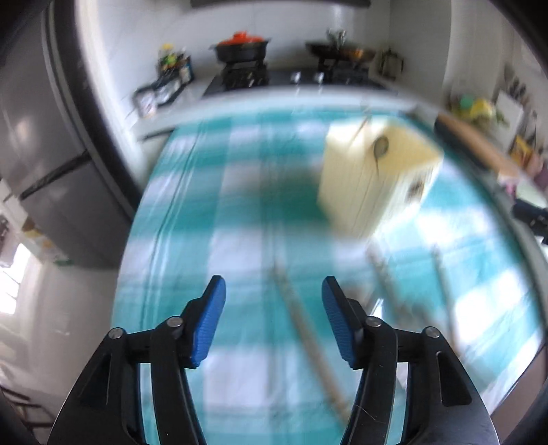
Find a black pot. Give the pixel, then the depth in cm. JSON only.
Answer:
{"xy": [241, 48], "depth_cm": 57.6}

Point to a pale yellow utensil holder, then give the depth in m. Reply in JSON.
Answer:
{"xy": [373, 171], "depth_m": 0.206}

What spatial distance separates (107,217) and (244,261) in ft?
2.767

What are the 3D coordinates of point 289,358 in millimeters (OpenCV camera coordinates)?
(19, 152, 210)

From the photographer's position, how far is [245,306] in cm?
25.3

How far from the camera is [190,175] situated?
1.383 ft

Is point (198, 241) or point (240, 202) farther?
point (240, 202)

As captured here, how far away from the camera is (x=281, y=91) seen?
1.912 ft

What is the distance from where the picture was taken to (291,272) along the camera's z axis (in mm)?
279

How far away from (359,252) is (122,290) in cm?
37.3

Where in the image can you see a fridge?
(51, 154)

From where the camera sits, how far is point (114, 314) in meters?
0.239

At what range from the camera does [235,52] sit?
0.588 meters

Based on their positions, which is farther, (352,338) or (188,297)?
(188,297)

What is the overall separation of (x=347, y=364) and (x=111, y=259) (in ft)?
4.457

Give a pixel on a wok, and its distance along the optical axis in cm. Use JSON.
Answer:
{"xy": [343, 51], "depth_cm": 56.2}

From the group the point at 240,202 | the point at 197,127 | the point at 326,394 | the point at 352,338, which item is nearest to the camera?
the point at 352,338

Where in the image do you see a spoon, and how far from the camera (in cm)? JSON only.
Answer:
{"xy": [380, 147], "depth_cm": 30.5}

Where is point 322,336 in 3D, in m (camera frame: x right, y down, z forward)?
(0.060, 0.131, 0.224)

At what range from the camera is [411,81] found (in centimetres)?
73.0

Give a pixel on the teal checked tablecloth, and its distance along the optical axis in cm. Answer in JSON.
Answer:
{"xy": [240, 212], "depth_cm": 34.7}

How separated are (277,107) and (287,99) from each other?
1.62 inches

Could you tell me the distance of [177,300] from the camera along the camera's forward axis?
25.9 cm
